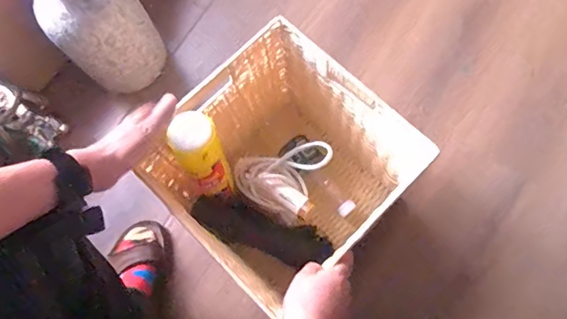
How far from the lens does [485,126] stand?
842 millimetres

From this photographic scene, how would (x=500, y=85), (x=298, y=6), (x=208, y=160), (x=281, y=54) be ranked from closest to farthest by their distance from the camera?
(x=208, y=160), (x=281, y=54), (x=500, y=85), (x=298, y=6)

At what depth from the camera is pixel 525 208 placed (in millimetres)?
784

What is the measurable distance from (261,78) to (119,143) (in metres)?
0.28

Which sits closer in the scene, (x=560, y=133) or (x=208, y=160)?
(x=208, y=160)

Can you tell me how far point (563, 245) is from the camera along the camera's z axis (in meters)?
0.75

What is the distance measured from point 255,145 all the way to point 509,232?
0.49 meters

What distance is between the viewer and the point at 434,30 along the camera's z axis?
2.994 ft

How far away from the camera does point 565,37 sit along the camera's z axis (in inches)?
34.83

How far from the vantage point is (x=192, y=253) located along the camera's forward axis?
2.619 feet

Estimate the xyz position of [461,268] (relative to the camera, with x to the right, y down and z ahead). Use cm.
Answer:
(32.1, 19.6, 78.7)

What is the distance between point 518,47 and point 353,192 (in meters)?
0.46

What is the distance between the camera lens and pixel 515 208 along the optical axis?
787 mm

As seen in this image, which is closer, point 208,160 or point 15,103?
point 208,160

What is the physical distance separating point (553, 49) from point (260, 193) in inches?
25.97

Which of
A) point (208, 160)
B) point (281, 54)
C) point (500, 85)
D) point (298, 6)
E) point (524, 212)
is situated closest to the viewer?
point (208, 160)

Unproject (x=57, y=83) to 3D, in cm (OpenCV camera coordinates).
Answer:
(-45.2, -15.2, 90.0)

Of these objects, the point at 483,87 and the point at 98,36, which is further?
the point at 483,87

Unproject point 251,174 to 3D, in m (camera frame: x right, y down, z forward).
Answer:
(-0.055, 0.025, 0.750)

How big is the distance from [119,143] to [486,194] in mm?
640

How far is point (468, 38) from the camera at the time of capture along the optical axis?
906 millimetres

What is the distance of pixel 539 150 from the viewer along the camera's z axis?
2.678 feet

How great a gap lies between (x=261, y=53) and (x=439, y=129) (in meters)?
0.40
